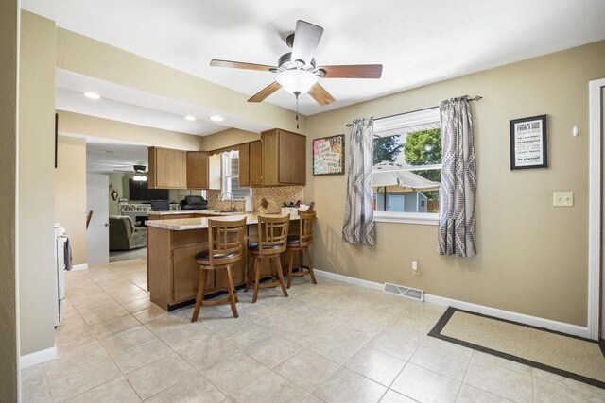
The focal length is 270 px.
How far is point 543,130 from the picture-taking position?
2402mm

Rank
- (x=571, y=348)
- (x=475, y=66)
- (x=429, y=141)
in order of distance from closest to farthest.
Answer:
1. (x=571, y=348)
2. (x=475, y=66)
3. (x=429, y=141)

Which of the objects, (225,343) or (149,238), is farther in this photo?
(149,238)

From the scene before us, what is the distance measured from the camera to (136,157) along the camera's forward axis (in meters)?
7.06

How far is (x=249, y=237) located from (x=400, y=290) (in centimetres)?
198

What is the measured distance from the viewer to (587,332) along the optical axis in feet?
7.36

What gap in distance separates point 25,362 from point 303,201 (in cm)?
332

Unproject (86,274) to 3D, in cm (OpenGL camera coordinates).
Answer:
(-333, -112, -417)

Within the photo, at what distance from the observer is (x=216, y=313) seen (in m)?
2.74

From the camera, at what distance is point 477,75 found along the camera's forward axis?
276 centimetres

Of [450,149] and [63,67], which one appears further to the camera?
[450,149]

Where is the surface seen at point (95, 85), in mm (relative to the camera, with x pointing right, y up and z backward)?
(-1833, 1032, -2398)

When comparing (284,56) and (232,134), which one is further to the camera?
(232,134)

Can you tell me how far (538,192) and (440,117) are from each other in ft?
3.76

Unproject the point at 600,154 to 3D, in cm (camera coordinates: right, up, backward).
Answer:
(240, 38, -218)

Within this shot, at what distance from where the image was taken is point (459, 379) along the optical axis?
5.78 feet

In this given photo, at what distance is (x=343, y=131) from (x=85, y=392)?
11.9ft

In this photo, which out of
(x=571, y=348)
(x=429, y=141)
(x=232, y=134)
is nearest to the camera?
(x=571, y=348)

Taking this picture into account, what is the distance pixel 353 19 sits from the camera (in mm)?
1987

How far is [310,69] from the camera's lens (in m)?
2.10

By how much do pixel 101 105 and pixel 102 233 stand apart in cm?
244

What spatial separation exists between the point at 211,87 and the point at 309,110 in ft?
4.90

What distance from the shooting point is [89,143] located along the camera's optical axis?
17.0ft
